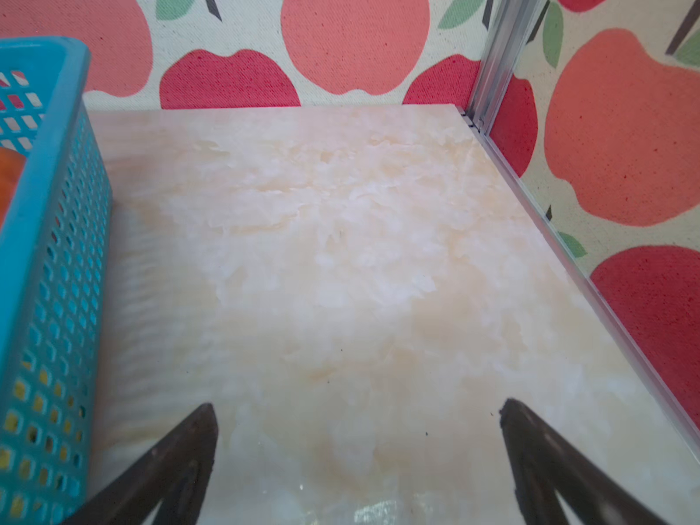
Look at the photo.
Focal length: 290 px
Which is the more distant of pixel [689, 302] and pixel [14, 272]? Pixel [689, 302]
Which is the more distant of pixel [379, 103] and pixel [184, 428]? Pixel [379, 103]
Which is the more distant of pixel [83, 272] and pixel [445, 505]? Pixel [83, 272]
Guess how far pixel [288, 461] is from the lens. 16.2 cm
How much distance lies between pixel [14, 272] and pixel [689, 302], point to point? 40.8 cm
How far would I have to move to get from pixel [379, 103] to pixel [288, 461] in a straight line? 42.1 cm
